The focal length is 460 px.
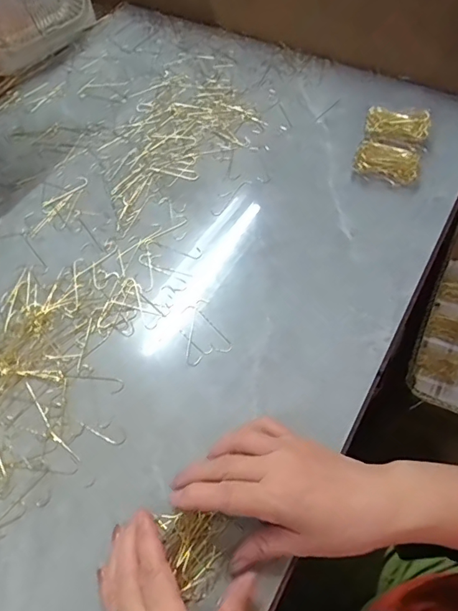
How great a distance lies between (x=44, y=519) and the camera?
360 millimetres

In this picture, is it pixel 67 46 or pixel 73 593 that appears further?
pixel 67 46

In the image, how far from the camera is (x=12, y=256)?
1.641 ft

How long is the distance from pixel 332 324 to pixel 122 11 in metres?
0.67

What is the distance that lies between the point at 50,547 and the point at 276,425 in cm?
19.3

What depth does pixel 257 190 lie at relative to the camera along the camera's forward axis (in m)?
0.53

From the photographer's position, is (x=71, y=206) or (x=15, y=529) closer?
(x=15, y=529)

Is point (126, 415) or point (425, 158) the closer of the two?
point (126, 415)

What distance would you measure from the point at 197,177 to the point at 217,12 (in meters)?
0.38

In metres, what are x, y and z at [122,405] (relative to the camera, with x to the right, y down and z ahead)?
(-0.093, 0.087, 0.405)

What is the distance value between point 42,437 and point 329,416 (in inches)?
9.57

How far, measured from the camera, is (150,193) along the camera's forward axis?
542 millimetres

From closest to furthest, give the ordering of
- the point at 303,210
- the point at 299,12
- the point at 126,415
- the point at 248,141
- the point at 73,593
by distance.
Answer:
1. the point at 73,593
2. the point at 126,415
3. the point at 303,210
4. the point at 248,141
5. the point at 299,12

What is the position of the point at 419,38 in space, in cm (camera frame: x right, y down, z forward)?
(26.0, -36.3, 62.8)

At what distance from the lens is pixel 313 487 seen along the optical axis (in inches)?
12.28

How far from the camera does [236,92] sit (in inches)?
25.26

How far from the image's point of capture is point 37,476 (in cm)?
37.6

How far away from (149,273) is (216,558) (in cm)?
27.0

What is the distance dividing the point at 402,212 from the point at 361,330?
0.16 metres

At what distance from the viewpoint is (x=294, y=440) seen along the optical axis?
0.35 m

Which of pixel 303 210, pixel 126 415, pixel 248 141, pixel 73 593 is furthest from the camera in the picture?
pixel 248 141

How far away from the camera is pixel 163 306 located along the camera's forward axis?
1.504 feet

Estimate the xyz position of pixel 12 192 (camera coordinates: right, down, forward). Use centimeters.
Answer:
(-25.6, -13.4, 55.1)
